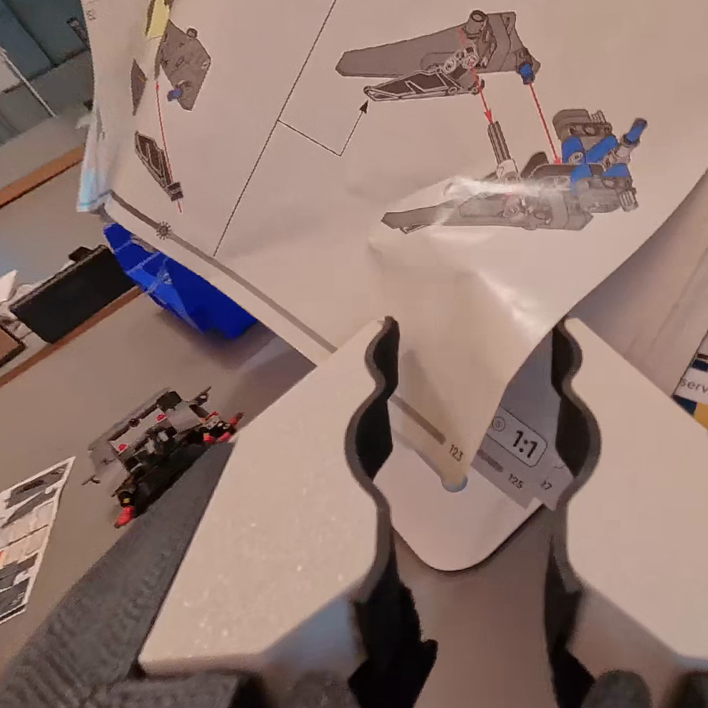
Q1. What is the depth value of the point at [133, 5]? I need it in centimetres. Format: JSON
A1. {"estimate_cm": 36.9}

Q2. Where along the depth axis is the point at [137, 66], counting from the camera? I need it in centimetres. Format: JSON
A2. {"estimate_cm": 31.3}

Q3. Which is nearer to the camera, would you say: the point at [403, 552] or the point at [603, 56]? Format: JSON
A3. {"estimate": "point at [603, 56]"}

Q4. Between the point at [562, 466] and the point at [74, 415], what's closest to the camera? Format: JSON
A4. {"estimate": "point at [562, 466]"}

Q5. Please give distance of the point at [381, 290] from the point at [562, 466]. I need it in centimetres. Format: JSON
A5. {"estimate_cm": 7.3}

